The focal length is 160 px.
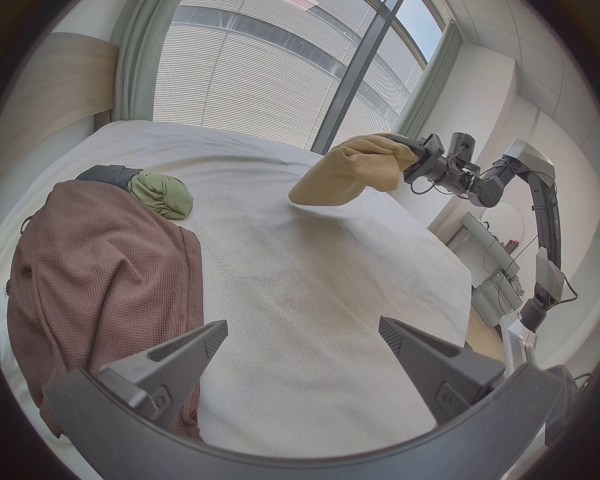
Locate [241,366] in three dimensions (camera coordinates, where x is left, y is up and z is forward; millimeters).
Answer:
(59, -126, 131)

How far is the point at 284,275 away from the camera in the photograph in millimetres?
242

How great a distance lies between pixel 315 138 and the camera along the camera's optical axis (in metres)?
1.360

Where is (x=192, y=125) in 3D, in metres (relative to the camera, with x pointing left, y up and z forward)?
(0.640, 0.682, 0.723)

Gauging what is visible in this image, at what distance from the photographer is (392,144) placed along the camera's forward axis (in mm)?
225

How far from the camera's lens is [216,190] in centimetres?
32.7

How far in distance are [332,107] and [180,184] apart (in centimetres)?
150.4

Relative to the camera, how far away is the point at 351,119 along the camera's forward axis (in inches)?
49.26

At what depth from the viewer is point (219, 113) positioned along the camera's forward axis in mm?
869

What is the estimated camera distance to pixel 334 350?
7.03 inches

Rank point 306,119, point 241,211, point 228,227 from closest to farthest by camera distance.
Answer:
1. point 228,227
2. point 241,211
3. point 306,119

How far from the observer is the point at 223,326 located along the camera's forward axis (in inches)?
3.43

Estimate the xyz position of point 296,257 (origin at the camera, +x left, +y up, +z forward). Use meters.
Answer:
(0.006, -0.030, 0.279)

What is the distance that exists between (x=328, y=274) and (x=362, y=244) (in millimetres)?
171

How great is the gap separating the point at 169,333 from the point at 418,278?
54.1cm

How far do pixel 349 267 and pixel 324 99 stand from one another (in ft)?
4.919

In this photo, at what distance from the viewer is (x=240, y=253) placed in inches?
9.40

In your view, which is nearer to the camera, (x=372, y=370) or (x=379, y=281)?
(x=372, y=370)

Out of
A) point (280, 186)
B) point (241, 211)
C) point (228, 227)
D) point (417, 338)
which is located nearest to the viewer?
point (417, 338)

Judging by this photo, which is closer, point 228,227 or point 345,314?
point 345,314

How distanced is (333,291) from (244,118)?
130.2 centimetres

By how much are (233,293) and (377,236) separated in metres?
0.433
